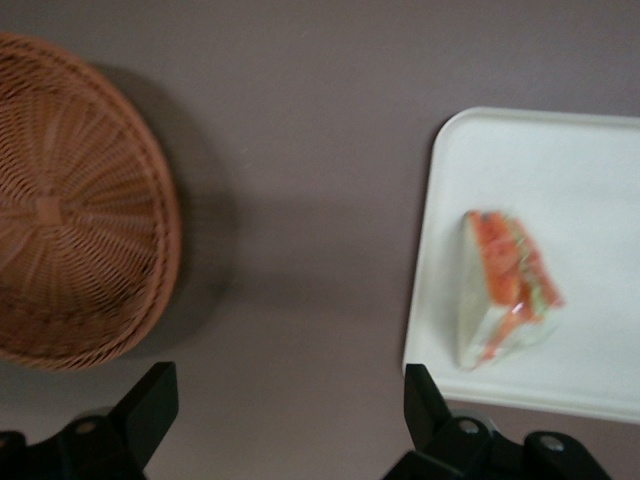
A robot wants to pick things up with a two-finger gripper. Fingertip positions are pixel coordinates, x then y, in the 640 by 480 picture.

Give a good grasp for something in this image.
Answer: [[453, 319], [566, 310]]

